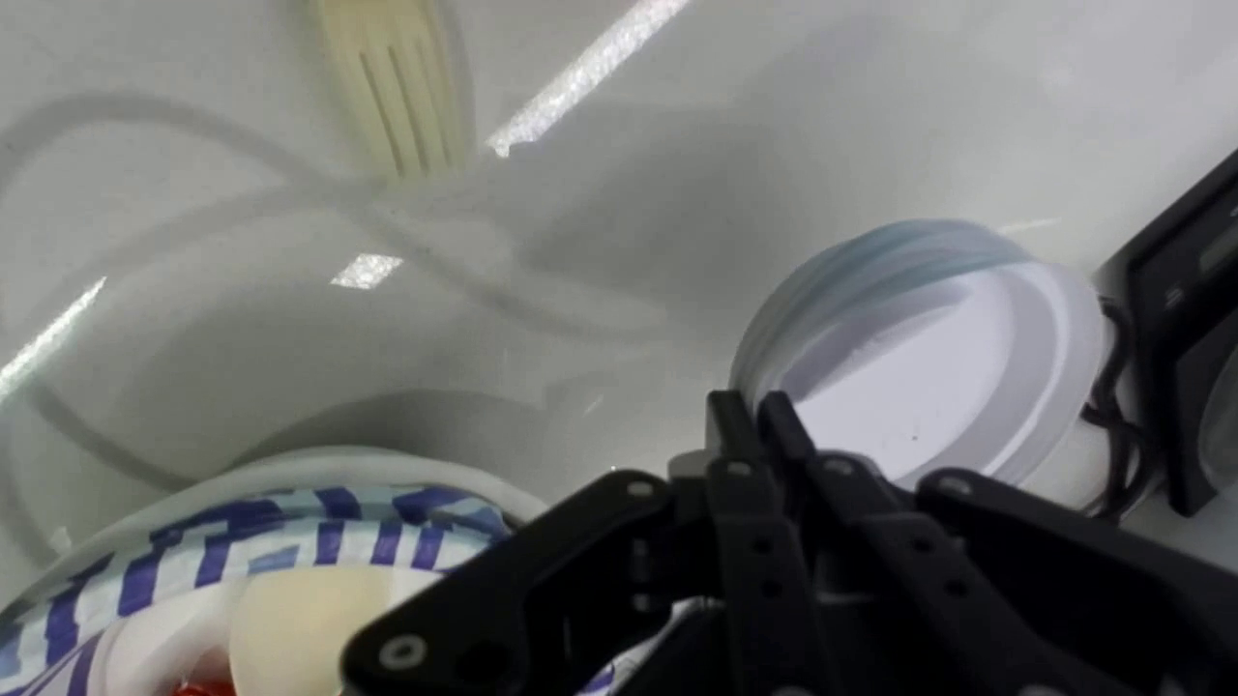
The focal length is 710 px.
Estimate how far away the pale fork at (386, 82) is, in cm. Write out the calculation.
True size ≈ 2.7 cm
Edge pixels: (342, 95), (449, 64)
Size in the image = √((449 − 342)² + (95 − 64)²) = 111 px
Distance = focal length × true size / size in the image = 710 × 2.7 / 111 = 17.3 cm
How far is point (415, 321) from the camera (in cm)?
20.2
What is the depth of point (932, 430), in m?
0.188
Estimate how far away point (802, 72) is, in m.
0.215
